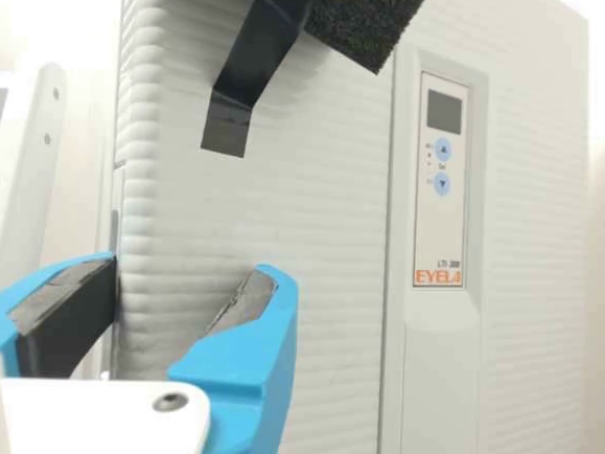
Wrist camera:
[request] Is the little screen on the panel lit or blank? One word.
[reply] Blank
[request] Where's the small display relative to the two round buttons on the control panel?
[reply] The display is above the two round buttons.
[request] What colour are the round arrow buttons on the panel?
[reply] The round arrow buttons are light blue.
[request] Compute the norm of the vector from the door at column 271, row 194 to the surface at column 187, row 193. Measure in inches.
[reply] Around 1.0 inches, point to point.
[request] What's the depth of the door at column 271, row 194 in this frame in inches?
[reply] Roughly 5.5 inches.
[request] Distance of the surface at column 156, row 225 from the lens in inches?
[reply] The depth is 4.8 inches.
